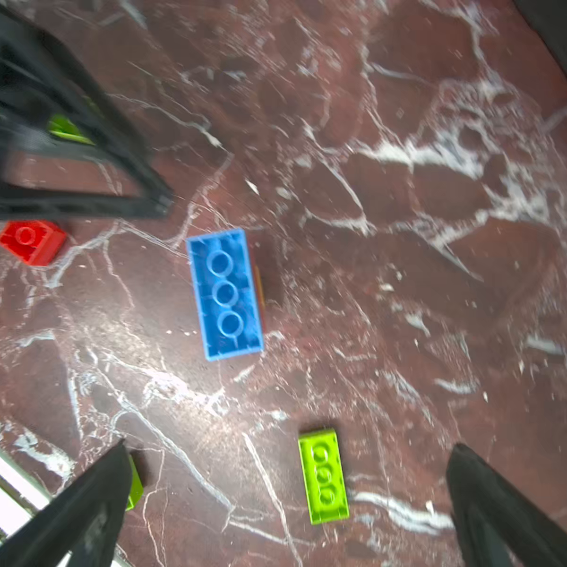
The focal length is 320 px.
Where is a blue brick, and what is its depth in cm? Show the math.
Pixel: (224, 280)
Edge pixels: (196, 299), (256, 289)
Span in pixels = √((256 − 196)² + (299 − 289)²) = 61 px
True span ≈ 3.5 cm
Depth = focal length × true span ÷ span in pixels = 320 × 3.5 ÷ 61 = 18.4 cm
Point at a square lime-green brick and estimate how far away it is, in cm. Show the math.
Pixel: (318, 445)
Edge pixels: (304, 479), (342, 473)
Span in pixels = √((342 − 304)² + (479 − 473)²) = 38 px
True span ≈ 3.2 cm
Depth = focal length × true span ÷ span in pixels = 320 × 3.2 ÷ 38 = 26.9 cm
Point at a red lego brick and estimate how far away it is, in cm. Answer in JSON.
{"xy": [31, 239], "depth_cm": 25.1}
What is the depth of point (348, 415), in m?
0.28
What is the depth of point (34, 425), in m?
0.27
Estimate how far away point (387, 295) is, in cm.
28.0
